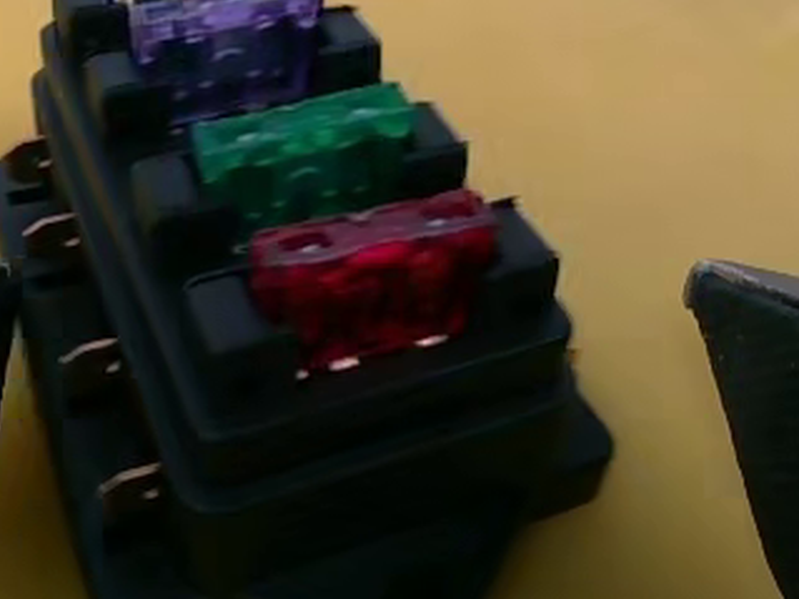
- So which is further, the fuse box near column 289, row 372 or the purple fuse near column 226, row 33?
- Comparing the fuse box near column 289, row 372 with the purple fuse near column 226, row 33, the object at greater depth is the purple fuse.
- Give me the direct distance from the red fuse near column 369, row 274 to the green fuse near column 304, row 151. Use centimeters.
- The straight-line distance between the red fuse near column 369, row 274 and the green fuse near column 304, row 151 is 1.4 cm.
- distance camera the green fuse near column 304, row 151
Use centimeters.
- The green fuse near column 304, row 151 lies at roughly 9.1 cm from the camera.
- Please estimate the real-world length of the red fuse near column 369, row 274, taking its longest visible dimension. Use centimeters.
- Measured end to end, the red fuse near column 369, row 274 is approximately 2.1 cm.
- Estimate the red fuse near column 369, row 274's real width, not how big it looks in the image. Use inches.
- The red fuse near column 369, row 274 measures 0.5 in across.
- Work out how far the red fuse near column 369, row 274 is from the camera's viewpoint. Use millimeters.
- From the viewpoint of this photo, the red fuse near column 369, row 274 is 84 mm away.
